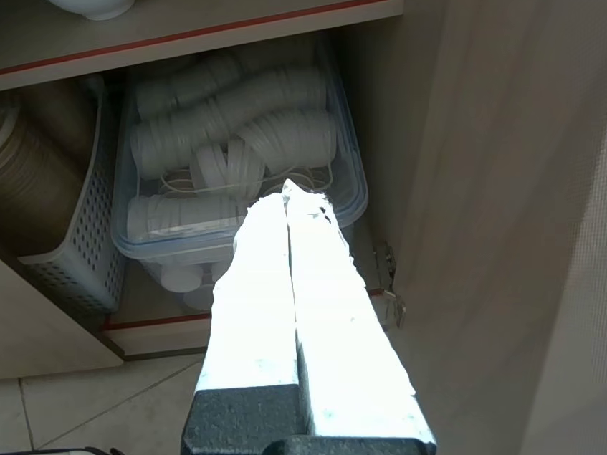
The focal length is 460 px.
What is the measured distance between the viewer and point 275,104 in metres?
0.633

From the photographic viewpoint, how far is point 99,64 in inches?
15.38

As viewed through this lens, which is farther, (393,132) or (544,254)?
(393,132)

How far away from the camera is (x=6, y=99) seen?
0.491 meters

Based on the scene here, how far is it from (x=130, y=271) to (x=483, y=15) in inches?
25.28

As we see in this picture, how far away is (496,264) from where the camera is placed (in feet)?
0.980

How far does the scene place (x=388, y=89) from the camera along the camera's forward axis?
452mm

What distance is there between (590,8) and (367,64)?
1.176 feet

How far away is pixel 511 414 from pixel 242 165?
393mm

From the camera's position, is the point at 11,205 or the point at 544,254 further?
the point at 11,205

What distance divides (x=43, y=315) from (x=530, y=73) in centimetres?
53.7

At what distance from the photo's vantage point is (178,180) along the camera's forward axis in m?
0.585

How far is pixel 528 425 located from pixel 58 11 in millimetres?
528

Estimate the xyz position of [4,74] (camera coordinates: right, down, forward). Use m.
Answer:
(-0.269, -0.138, 0.382)

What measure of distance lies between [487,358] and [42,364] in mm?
618

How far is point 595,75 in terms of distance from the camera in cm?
18.0

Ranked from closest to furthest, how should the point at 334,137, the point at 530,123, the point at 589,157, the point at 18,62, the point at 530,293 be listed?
the point at 589,157, the point at 530,123, the point at 530,293, the point at 18,62, the point at 334,137

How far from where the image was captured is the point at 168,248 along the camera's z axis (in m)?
0.510

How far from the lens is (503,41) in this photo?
0.234 metres

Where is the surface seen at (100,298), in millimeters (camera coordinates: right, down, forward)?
(-310, 108, 667)

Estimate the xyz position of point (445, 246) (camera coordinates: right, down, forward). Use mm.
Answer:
(110, 15, 378)

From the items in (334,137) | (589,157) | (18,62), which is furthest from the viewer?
(334,137)

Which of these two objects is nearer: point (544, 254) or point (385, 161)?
point (544, 254)
